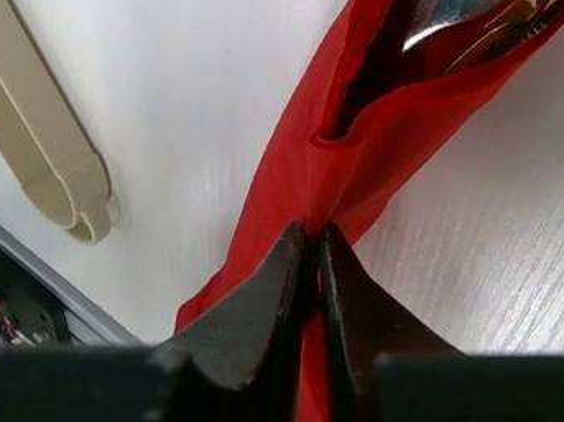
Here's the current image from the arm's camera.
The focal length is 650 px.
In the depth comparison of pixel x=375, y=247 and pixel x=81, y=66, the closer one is pixel x=375, y=247.
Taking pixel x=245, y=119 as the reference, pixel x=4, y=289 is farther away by 25.1 centimeters.
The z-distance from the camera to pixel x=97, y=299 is 38.3 centimeters.
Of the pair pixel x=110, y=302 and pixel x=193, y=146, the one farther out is pixel x=110, y=302.
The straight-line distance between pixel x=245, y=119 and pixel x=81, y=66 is 8.8 centimeters.
